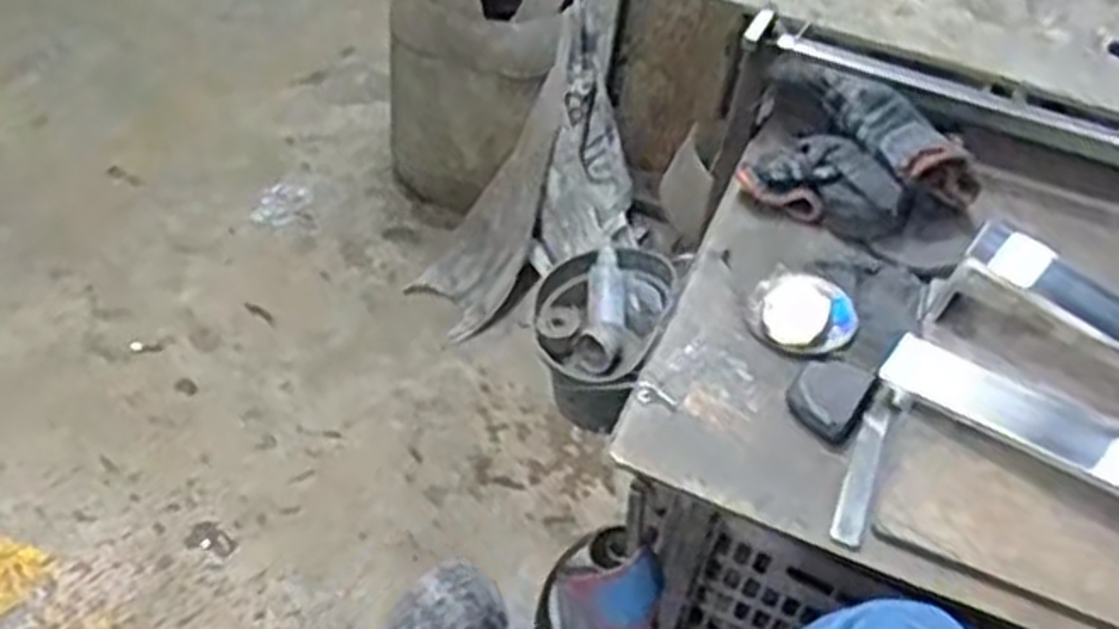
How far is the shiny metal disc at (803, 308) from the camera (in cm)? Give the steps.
Edge pixels: (747, 315), (858, 315)
Actual size: about 8.6 cm
Apparent size = 858 - 747 = 111 px
Focal length: about 1080 px
Distance from the camera = focal length * actual size / apparent size = 1080 * 8.6 / 111 = 83.7 cm
